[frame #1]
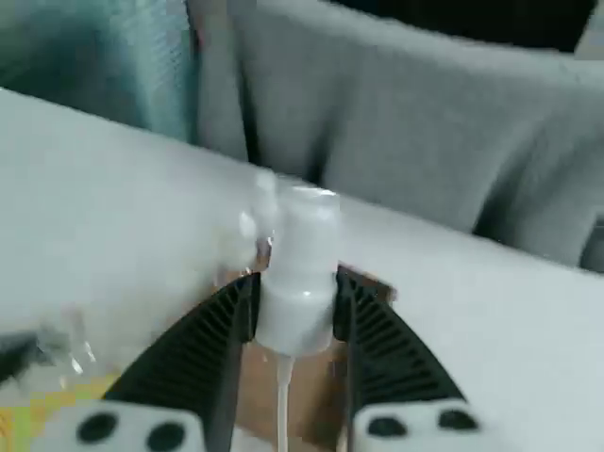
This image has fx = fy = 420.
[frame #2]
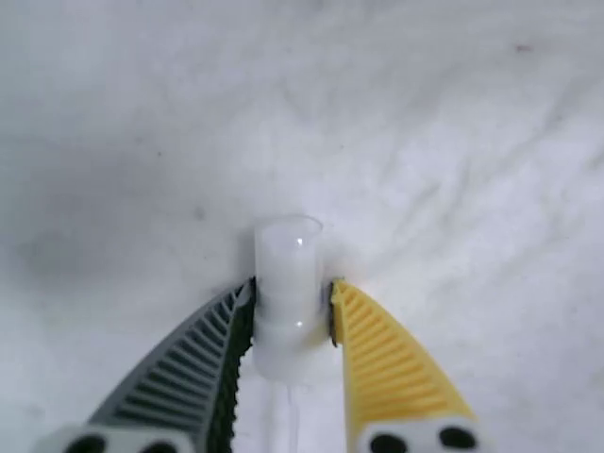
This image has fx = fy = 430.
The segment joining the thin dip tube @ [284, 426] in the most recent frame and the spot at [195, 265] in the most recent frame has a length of 0.066 m.
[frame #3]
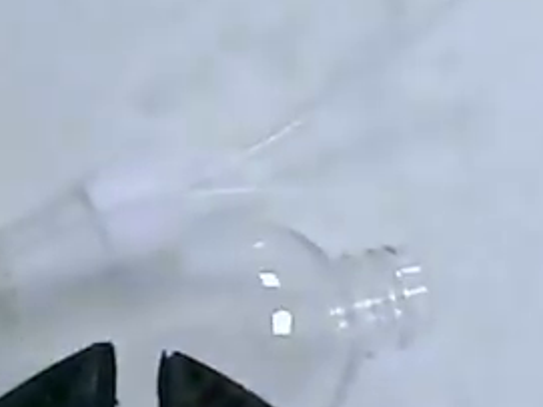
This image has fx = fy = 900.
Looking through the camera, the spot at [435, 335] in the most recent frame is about 0.200 m away.
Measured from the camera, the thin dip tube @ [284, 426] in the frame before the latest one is 0.148 m away.
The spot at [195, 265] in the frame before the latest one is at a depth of 0.127 m.
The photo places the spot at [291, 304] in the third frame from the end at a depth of 0.128 m.
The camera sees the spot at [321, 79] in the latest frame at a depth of 0.238 m.
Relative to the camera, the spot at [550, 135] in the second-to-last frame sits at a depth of 0.116 m.
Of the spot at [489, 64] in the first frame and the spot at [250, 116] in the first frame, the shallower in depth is the spot at [489, 64] in the first frame.
